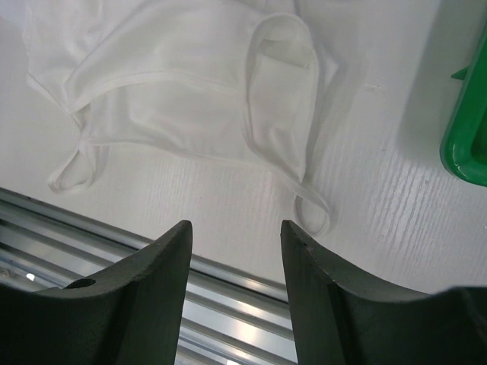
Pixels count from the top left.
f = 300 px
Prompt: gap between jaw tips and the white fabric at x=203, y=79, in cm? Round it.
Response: around 15cm

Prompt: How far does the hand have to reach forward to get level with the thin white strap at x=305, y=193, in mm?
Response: around 71mm

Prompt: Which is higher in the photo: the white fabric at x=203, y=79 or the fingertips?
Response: the white fabric at x=203, y=79

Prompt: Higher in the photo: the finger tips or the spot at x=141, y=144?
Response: the spot at x=141, y=144

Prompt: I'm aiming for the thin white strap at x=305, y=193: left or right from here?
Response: right

